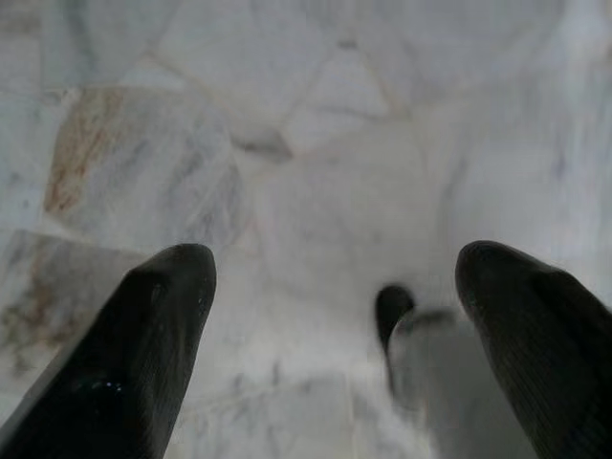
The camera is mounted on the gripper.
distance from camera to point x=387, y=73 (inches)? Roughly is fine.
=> Roughly 27 in.
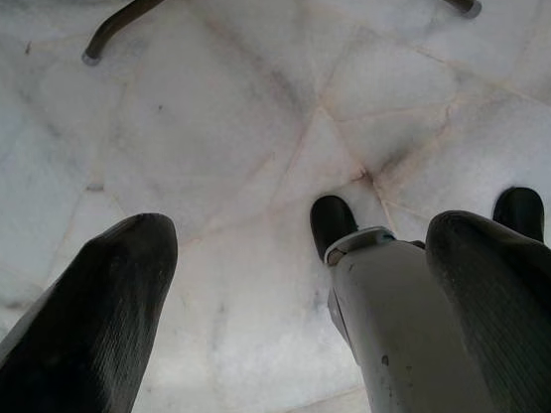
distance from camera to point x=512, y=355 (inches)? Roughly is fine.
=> Roughly 3 in.
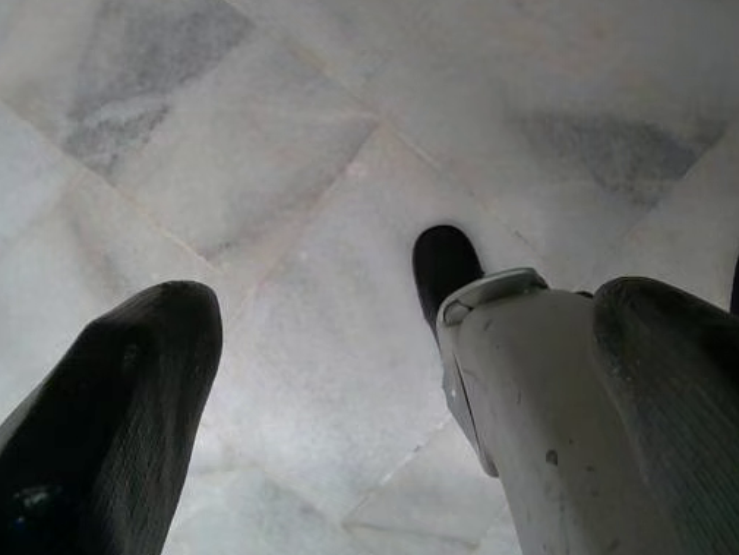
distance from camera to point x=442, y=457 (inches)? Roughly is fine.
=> Roughly 26 in.
